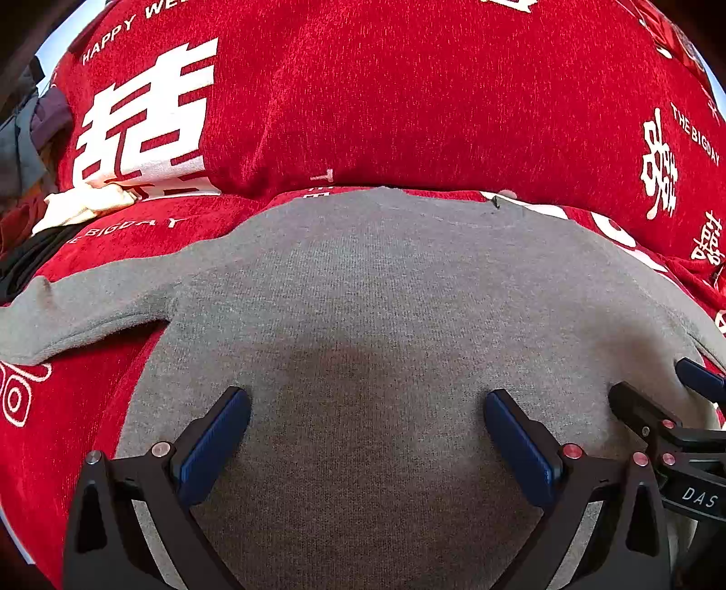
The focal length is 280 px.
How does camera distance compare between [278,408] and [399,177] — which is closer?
[278,408]

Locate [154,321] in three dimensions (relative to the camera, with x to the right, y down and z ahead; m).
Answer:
(-0.134, 0.008, 0.143)

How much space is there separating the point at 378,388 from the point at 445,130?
29.3 centimetres

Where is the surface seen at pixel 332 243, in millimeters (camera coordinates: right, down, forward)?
(-22, -47, 198)

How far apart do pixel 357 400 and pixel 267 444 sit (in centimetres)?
4.2

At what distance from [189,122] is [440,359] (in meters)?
0.41

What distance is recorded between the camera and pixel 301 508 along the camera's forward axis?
0.08m

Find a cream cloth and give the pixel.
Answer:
[81, 204]

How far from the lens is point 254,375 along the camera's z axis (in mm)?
118

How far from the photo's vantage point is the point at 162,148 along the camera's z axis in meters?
0.27

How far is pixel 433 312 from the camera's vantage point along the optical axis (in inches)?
5.95

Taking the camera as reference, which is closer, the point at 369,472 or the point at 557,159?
the point at 369,472

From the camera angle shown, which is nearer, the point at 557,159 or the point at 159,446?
the point at 159,446

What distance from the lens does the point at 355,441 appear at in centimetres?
10.0

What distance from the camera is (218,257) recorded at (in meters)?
0.19

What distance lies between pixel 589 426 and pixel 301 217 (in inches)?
9.95

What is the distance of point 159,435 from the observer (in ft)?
0.30

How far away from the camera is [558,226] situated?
24.4cm
